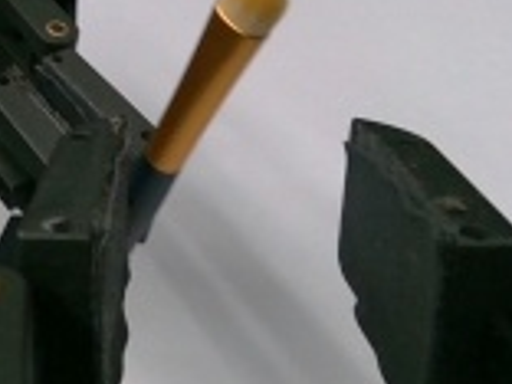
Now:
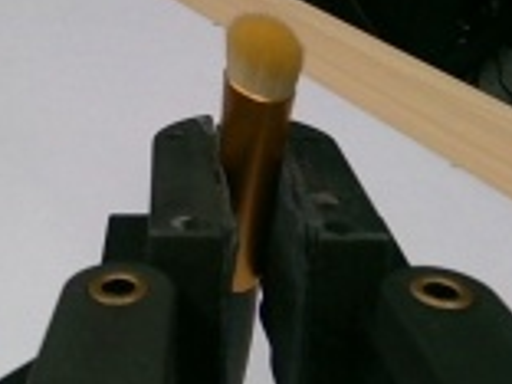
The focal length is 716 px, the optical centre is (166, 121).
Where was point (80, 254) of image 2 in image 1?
hidden
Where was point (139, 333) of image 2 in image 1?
on the gripper
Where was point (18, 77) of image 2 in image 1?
hidden
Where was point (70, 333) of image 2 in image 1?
on the gripper
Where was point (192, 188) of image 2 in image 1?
on the gripper
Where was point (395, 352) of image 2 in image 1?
on the gripper
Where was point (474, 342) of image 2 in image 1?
on the gripper
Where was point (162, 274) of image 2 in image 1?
on the gripper
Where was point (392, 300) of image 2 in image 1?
on the gripper
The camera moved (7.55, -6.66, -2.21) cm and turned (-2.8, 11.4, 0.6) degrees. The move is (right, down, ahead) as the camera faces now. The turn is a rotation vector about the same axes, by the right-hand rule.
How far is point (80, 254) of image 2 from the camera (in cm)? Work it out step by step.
In image 1: hidden, so can't triangulate
Estimated depth ≈ 36.2 cm
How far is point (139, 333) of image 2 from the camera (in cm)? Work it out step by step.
In image 1: it moves with the camera, so can't triangulate
Estimated depth ≈ 6.2 cm
